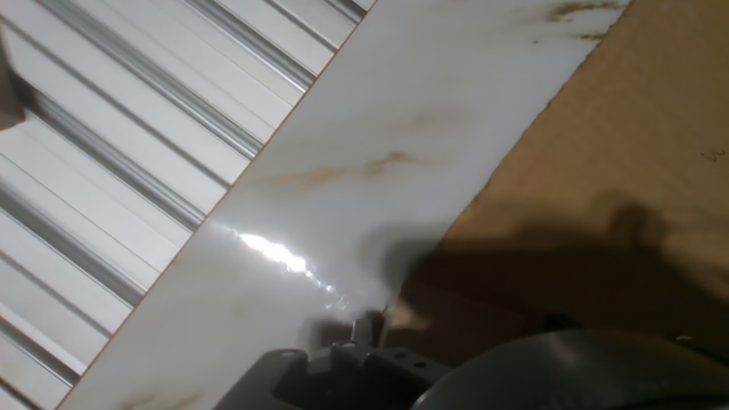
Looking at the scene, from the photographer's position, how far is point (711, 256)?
261 millimetres

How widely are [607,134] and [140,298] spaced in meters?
0.247

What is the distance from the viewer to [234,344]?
0.246 m

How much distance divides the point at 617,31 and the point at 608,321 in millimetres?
152

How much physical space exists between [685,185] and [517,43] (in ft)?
0.369

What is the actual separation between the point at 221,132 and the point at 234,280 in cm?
7.4

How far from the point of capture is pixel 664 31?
0.903ft

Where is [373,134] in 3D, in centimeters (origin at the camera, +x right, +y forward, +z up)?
(0.1, 26.2, 3.7)

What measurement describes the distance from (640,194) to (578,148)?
39 mm

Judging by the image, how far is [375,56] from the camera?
26.7 cm

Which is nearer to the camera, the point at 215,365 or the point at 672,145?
the point at 215,365

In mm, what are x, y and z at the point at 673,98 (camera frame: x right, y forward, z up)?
(158, 270, 57)

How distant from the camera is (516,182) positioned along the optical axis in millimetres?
261

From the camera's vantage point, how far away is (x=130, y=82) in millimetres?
259

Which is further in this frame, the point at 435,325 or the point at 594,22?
the point at 594,22

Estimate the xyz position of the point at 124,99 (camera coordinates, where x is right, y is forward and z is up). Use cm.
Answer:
(-12.3, 25.8, 5.4)

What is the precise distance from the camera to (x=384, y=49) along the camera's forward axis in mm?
268

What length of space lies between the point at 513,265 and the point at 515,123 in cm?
7.3

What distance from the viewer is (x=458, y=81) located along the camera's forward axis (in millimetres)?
268

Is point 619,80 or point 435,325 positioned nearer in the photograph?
point 435,325

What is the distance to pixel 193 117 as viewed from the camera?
0.850ft
